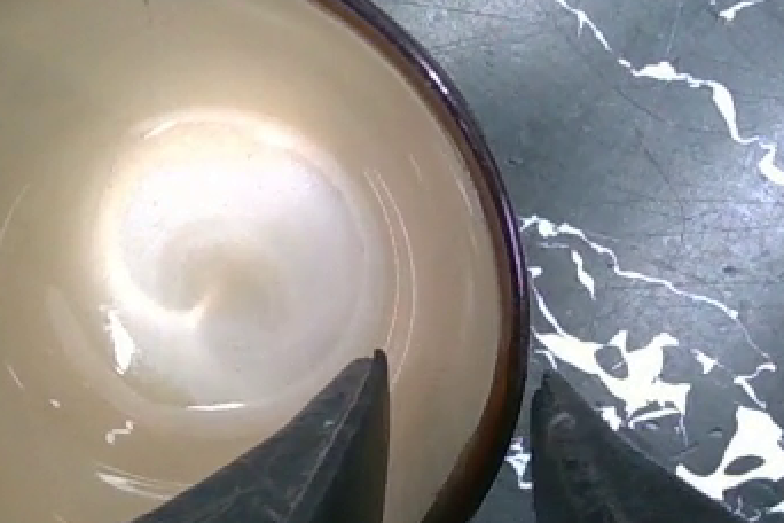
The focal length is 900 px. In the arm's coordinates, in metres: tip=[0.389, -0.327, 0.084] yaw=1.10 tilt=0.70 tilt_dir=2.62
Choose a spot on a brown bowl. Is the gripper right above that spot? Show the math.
Brown bowl: at (143, 239)
Going straight down, the gripper lands at: (456, 384)
Error right in the image ≈ -0.056 m
Error up in the image ≈ 0.022 m
Image right, in the arm's axes = (cos(yaw), sin(yaw)) = (cos(1.10), sin(1.10)) = (0.454, 0.891)
Image up, in the arm's axes = (-sin(yaw), cos(yaw)) = (-0.891, 0.454)
Move = error right × image right + error up × image up = -0.056 × (0.454, 0.891) + 0.022 × (-0.891, 0.454) = (-0.045, -0.040) m
Goal = tip + move = (0.389, -0.327) + (-0.045, -0.040) = (0.344, -0.367) m
Distance to move = √((-0.045)² + (-0.040)²) = 0.060 m
Lined up (within 0.02 m)? 0.060 ≥ 0.02, so no
